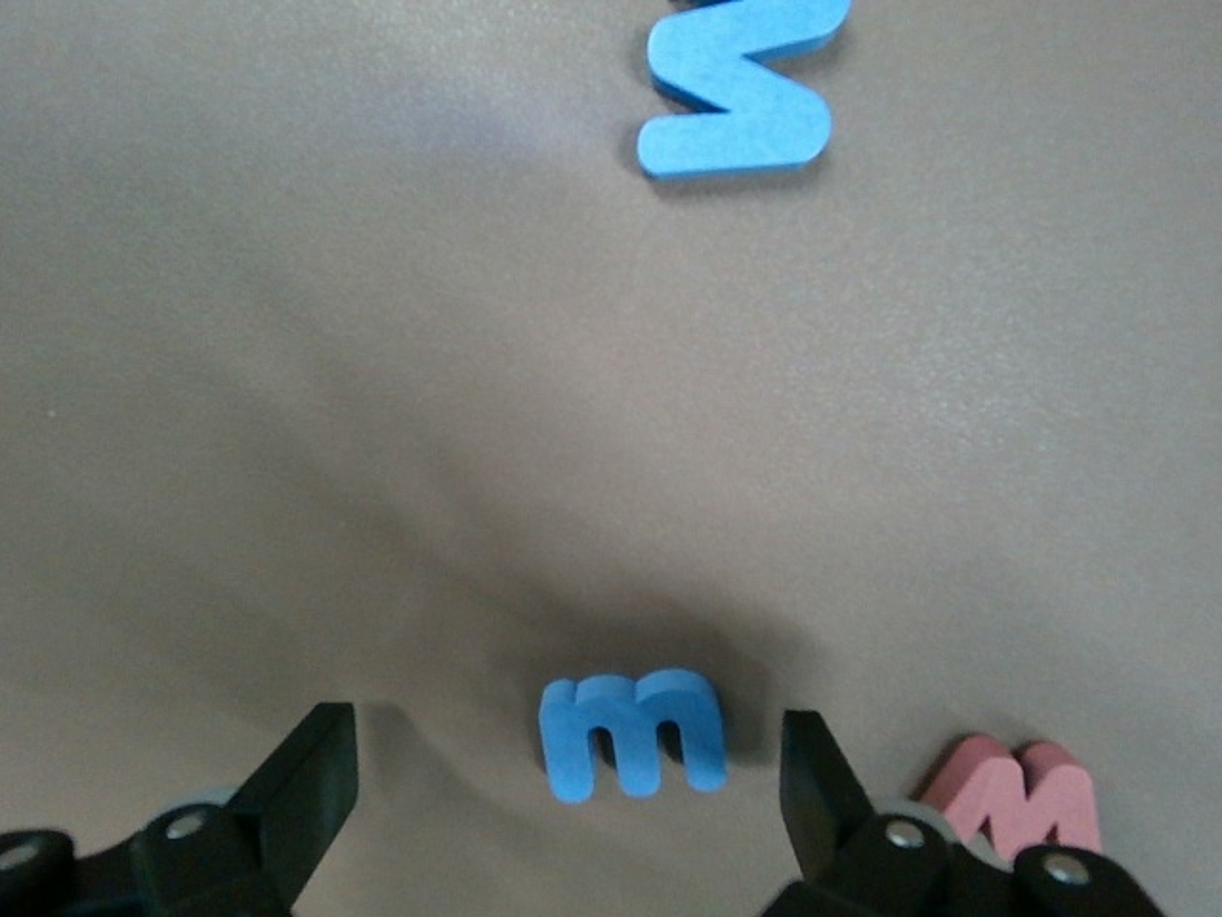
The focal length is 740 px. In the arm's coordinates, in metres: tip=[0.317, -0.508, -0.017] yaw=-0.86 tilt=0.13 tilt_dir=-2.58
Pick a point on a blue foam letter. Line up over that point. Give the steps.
Blue foam letter: at (631, 707)
Going straight down, the gripper lands at: (570, 746)
Gap right in the picture ~ 0.013 m
Gap up in the picture ~ 0.018 m
Picture right, in the arm's axes = (cos(yaw), sin(yaw)) = (cos(-0.86), sin(-0.86)) = (0.652, -0.758)
Picture up, in the arm's axes = (-sin(yaw), cos(yaw)) = (0.758, 0.652)
Move = gap right * picture right + gap up * picture up = 0.013 * (0.652, -0.758) + 0.018 * (0.758, 0.652) = (0.022, 0.002) m
New position = tip + move = (0.317, -0.508) + (0.022, 0.002) = (0.339, -0.506) m
Length of the move = sqrt(0.022**2 + 0.002**2) = 0.022 m
Lined up already (within 0.02 m)? 0.022 >= 0.02, so no
